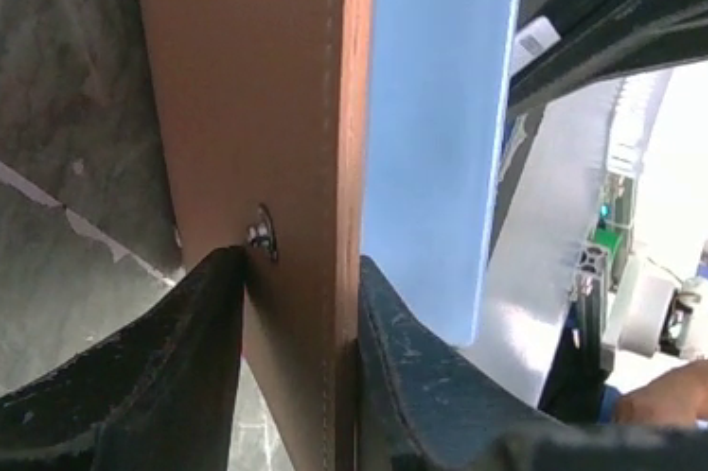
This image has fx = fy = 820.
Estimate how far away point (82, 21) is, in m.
0.15
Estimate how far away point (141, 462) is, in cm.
6.8
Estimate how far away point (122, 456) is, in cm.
6.2
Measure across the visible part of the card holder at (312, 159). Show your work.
Physical size ≈ 6.7 cm
Edges: (172, 182), (501, 130)
Size in pixels = √((501 - 172)² + (182 - 130)²) = 333 px
